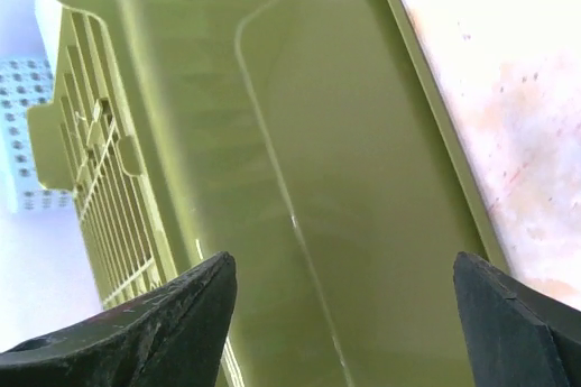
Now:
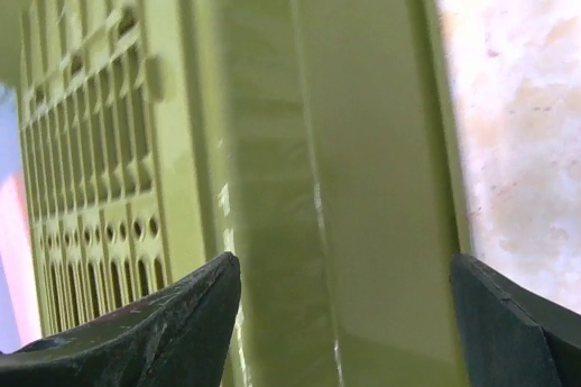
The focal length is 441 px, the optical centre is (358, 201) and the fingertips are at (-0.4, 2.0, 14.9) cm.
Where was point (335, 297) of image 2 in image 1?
[334, 315]
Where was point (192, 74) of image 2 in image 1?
[151, 145]
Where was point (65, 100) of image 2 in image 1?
[94, 190]
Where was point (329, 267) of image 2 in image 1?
[321, 288]
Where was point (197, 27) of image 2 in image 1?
[148, 101]
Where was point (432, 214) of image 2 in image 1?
[446, 217]
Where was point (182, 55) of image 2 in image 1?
[136, 128]
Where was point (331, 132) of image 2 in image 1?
[305, 162]
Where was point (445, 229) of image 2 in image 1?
[467, 227]
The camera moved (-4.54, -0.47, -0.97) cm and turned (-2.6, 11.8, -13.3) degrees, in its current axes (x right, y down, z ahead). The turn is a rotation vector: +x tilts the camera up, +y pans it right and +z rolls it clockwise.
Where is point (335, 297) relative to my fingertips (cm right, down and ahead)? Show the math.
Same point in image 1: (334, 315)
Lens distortion: small
Without the rotation = (334, 315) rotated by (2.6, -11.8, 13.3) degrees = (218, 278)
Shift in x = 218 - 335 = -117 px
Pixels from centre = 218 - 358 = -140 px
Depth = (focal length * move right - pixels from centre * move ahead) / shift = (441 * (-4.54) - (-140) * (-0.97)) / (-117) = (-2002.14 - 135.8) / (-117) = -2137.94 / (-117) = 18.3 cm
Right of the camera = (x - centre x) * depth / focal length = (335 - 358) * 18.3 / 441 = -1.0 cm
Down from the camera = (y - centre y) * depth / focal length = (297 - 201) * 18.3 / 441 = 4.0 cm
From the fingertips = (right, down, depth) - fingertips = (-1.0, 4.0, 18.3) - (-0.4, 2.0, 14.9) = (-0.6, 2.0, 3.4) cm
Between the fingers? no
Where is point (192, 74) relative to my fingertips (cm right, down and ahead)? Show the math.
Same point in image 1: (151, 145)
Lens distortion: small
Without the rotation = (151, 145) rotated by (2.6, -11.8, 13.3) degrees = (49, 52)
Shift in x = 49 - 192 = -143 px
Pixels from centre = 49 - 358 = -309 px
Depth = (focal length * move right - pixels from centre * move ahead) / shift = (441 * (-4.54) - (-309) * (-0.97)) / (-143) = (-2002.14 - 299.73) / (-143) = -2301.87 / (-143) = 16.1 cm
Right of the camera = (x - centre x) * depth / focal length = (192 - 358) * 16.1 / 441 = -6.1 cm
Down from the camera = (y - centre y) * depth / focal length = (74 - 201) * 16.1 / 441 = -4.6 cm
From the fingertips = (right, down, depth) - fingertips = (-6.1, -4.6, 16.1) - (-0.4, 2.0, 14.9) = (-5.7, -6.6, 1.2) cm
Between the fingers? no
